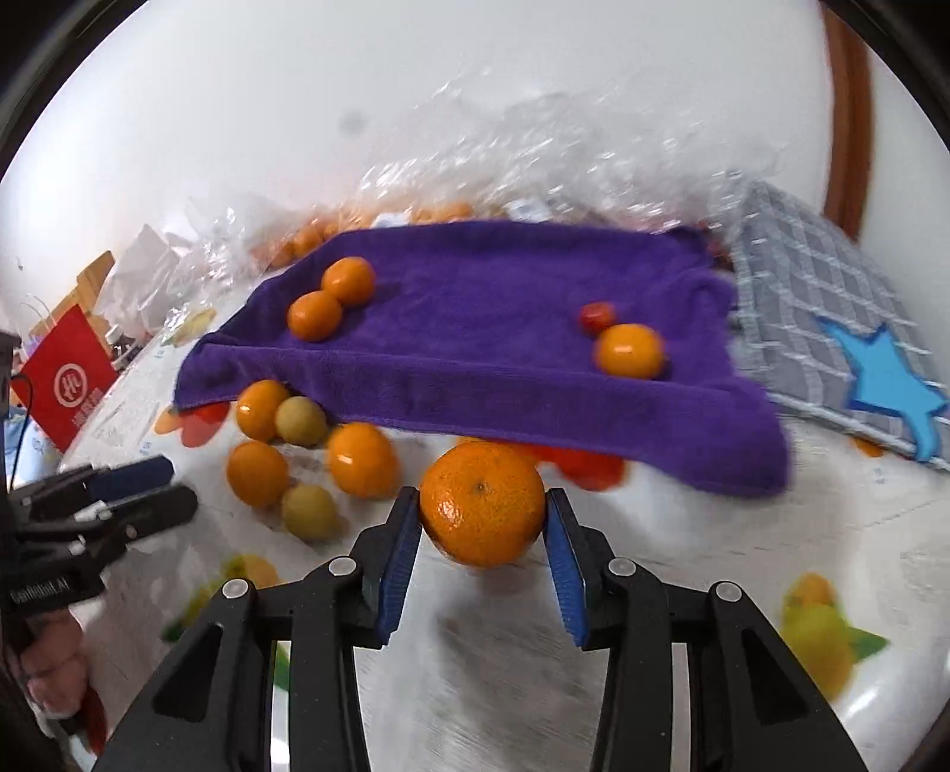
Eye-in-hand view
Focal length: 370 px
farther from viewpoint the large orange located at (482, 504) vs the purple towel located at (504, 332):
the purple towel
distance camera to the small orange located at (629, 351):
170 mm
the large orange located at (482, 504) real width:
38 mm
further back: the tablecloth located at (683, 564) or the small red fruit located at (597, 315):
the small red fruit
